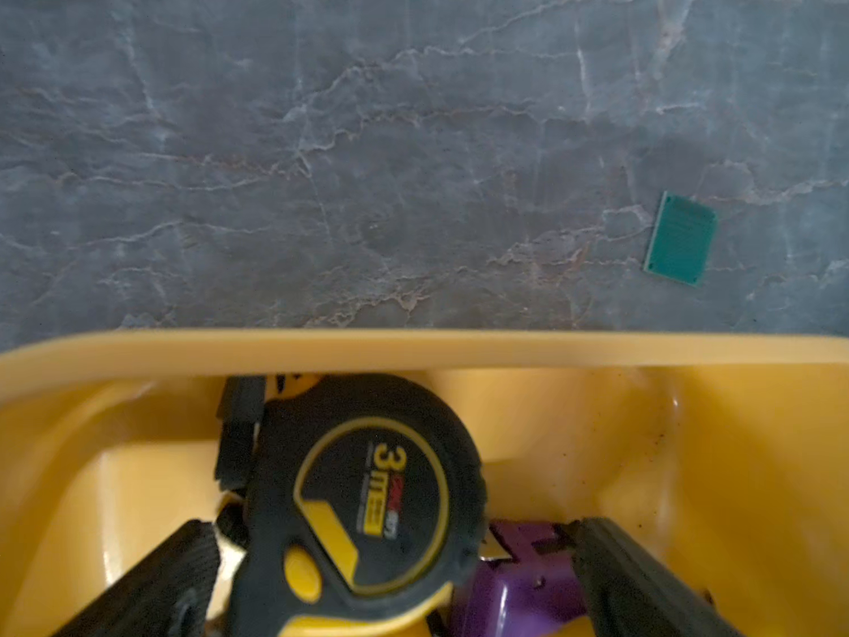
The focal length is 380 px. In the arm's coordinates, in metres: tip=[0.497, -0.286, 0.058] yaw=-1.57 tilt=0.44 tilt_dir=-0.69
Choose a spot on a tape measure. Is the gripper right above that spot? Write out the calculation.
Tape measure: pixel (365, 562)
Spot straight below the gripper: (389, 546)
Gap right in the image ~ -0.007 m
Gap up in the image ~ -0.003 m
Image right, in the arm's axes = (cos(yaw), sin(yaw)) = (cos(-1.57), sin(-1.57)) = (0.001, -1.000)
Image up, in the arm's axes = (-sin(yaw), cos(yaw)) = (1.000, 0.001)
Move = gap right * image right + gap up * image up = -0.007 * (0.001, -1.000) + (-0.003) * (1.000, 0.001) = (-0.003, 0.007) m
Goal = tip + move = (0.497, -0.286) + (-0.003, 0.007) = (0.494, -0.279) m
Distance to move = sqrt((-0.003)**2 + 0.007**2) = 0.008 m
Lined up (within 0.02 m)? 0.008 < 0.02, so yes
